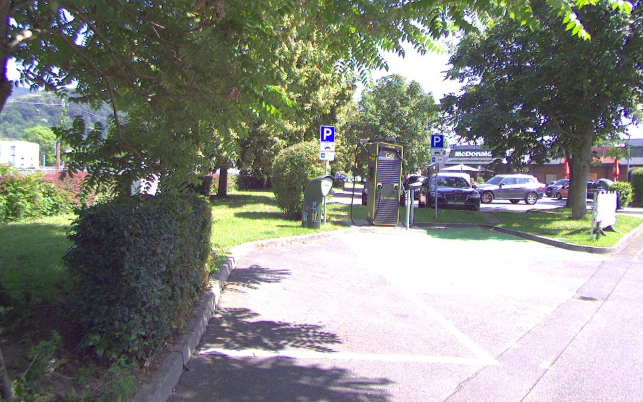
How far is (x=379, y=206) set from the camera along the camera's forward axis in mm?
13038

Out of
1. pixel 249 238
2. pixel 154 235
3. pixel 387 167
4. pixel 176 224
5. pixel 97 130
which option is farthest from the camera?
pixel 387 167

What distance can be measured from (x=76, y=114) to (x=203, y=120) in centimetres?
162

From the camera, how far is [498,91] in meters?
16.4

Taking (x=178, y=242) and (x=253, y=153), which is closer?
(x=178, y=242)

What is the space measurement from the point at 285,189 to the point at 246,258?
5312 mm

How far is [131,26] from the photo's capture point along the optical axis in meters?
2.15

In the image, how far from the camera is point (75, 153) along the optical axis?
590cm

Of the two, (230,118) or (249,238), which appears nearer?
(230,118)

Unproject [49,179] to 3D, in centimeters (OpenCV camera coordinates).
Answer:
(-699, -52, 1124)

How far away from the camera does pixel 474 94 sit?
16421 mm

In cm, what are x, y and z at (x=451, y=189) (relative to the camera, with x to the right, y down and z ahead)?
(471, -43, 1750)

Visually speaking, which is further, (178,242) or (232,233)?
(232,233)

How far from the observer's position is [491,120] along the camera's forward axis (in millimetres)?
15769

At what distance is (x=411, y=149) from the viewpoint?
34763mm

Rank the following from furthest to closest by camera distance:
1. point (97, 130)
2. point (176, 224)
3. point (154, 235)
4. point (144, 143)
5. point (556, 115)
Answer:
point (556, 115) > point (144, 143) > point (97, 130) > point (176, 224) > point (154, 235)

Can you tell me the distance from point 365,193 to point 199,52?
9045 millimetres

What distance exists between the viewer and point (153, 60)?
16.8ft

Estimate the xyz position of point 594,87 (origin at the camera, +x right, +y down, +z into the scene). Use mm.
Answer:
(7674, -3109, 13877)

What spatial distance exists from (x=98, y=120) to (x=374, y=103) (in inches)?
1047

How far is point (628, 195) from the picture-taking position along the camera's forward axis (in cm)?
2651

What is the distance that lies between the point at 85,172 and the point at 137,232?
11.7ft

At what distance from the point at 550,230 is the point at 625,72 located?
170 inches
